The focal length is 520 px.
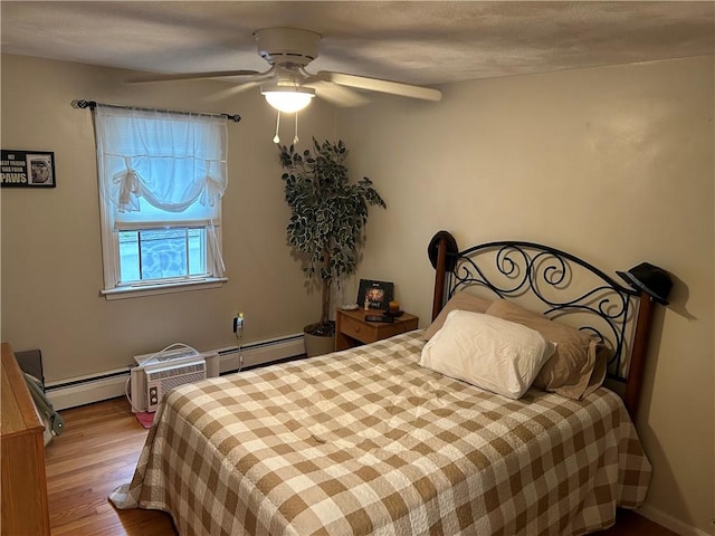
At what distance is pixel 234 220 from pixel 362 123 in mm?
1264

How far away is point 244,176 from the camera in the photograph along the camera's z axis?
400cm

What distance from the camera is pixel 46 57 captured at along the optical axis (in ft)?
10.00

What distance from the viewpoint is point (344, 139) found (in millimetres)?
4336

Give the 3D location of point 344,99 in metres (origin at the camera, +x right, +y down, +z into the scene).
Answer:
(-0.10, -1.29, 4.02)

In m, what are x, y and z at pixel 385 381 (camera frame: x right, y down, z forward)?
(0.14, 0.58, 2.65)

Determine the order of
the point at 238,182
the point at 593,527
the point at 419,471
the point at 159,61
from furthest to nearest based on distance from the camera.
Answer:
1. the point at 238,182
2. the point at 159,61
3. the point at 593,527
4. the point at 419,471

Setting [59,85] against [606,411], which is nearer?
[606,411]

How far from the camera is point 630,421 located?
2.57 meters

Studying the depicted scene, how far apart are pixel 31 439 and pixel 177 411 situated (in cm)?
58

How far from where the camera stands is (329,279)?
170 inches

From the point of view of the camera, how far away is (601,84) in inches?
105

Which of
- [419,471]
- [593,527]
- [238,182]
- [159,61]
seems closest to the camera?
[419,471]

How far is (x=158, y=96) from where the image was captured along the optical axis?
11.5 ft

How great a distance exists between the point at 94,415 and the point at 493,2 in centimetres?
335

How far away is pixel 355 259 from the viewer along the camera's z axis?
14.3 ft

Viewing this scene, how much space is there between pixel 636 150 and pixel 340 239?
2.16 meters

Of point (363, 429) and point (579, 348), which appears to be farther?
point (579, 348)

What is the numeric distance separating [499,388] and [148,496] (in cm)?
175

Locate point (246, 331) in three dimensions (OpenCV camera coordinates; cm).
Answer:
(-91, 51, 426)

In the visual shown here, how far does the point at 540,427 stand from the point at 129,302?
280 cm

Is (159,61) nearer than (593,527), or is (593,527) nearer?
(593,527)

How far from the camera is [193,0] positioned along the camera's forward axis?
1672mm
